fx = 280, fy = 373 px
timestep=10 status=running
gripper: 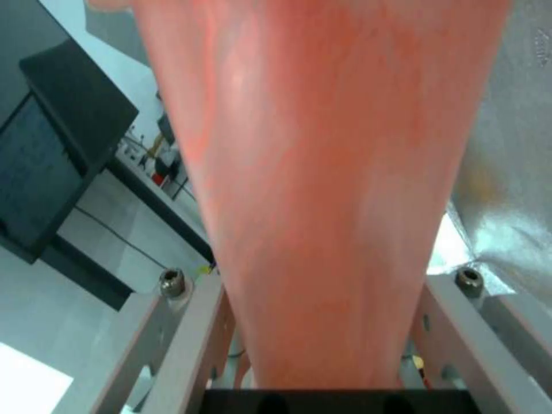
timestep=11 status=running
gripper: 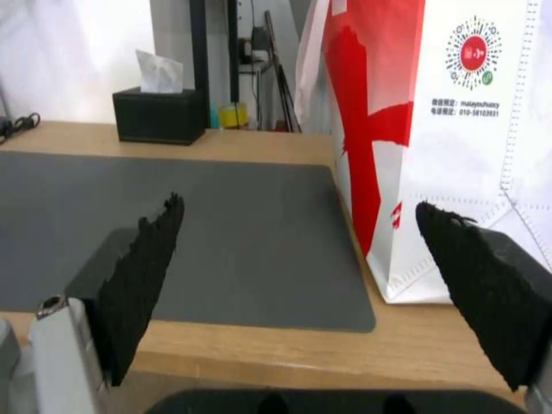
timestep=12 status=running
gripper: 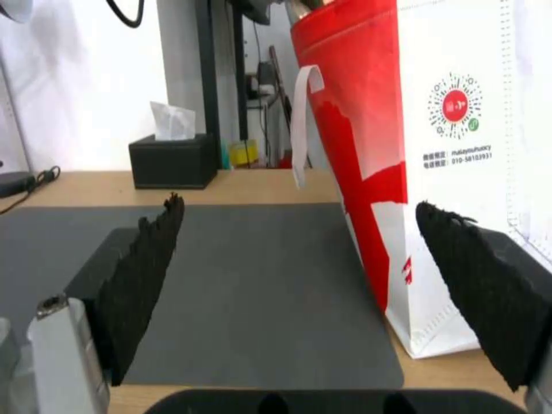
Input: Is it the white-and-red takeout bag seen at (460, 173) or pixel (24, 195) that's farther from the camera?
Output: It's pixel (24, 195).
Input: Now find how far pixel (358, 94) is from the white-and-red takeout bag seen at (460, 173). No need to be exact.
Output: approx 4 inches
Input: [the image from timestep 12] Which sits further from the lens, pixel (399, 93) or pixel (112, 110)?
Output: That's pixel (112, 110).
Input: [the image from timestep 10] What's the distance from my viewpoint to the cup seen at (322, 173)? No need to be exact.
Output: Approximately 2 inches.
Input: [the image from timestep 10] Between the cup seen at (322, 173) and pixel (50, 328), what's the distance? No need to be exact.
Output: 32 inches
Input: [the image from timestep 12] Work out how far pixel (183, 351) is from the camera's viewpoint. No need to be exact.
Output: Roughly 13 inches.
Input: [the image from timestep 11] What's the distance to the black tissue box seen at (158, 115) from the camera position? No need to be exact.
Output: The black tissue box seen at (158, 115) sits about 28 inches away.
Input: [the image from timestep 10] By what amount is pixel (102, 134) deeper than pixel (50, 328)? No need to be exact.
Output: 9 inches.
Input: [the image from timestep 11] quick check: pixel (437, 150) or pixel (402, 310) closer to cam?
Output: Pixel (437, 150) is closer to the camera.
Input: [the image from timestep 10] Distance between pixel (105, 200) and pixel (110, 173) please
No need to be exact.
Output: That's roughly 6 inches.
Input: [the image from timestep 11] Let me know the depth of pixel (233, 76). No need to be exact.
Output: About 58 inches from the camera.
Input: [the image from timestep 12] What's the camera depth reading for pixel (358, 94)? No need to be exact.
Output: Somewhere near 11 inches.
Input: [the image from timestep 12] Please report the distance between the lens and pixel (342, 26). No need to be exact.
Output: Maybe 11 inches.
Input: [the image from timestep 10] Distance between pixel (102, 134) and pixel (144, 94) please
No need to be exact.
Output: Looks like 66 inches.
